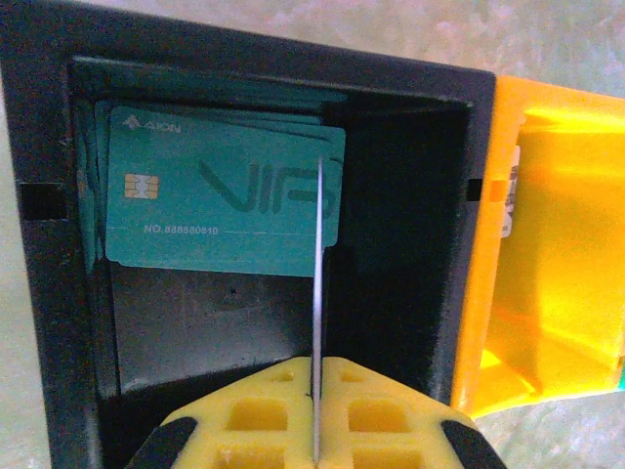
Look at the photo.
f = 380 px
distance camera the point at column 237, row 353
Roughly 17.9 centimeters from the viewpoint.
distance camera the point at column 325, row 106
Roughly 12.7 centimeters from the viewpoint.
distance camera the point at column 140, row 187
Roughly 13.7 centimeters from the viewpoint.
distance camera the point at column 603, row 331
Roughly 19.5 centimeters from the viewpoint.
distance camera the point at column 550, row 76
Roughly 23.7 centimeters from the viewpoint.
distance camera the point at column 215, row 75
Roughly 7.8 centimeters from the viewpoint.
